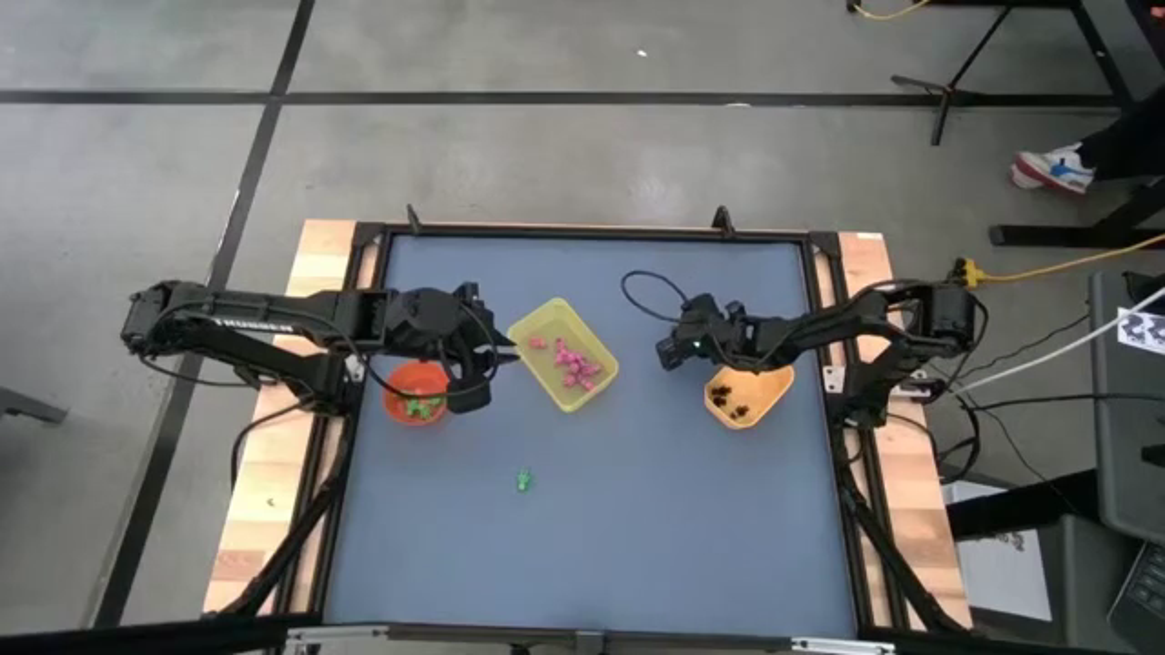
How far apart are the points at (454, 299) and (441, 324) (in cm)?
16.1
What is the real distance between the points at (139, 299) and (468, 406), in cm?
42.9
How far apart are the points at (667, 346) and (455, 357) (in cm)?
38.6
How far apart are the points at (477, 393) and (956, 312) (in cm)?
59.7
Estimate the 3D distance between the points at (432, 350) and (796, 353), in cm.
52.2
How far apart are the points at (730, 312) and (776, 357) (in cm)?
19.1
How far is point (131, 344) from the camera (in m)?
0.705
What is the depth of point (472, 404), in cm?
78.3
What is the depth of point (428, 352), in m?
0.772
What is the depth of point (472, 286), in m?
0.837
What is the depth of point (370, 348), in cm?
71.5
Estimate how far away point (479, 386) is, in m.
0.781
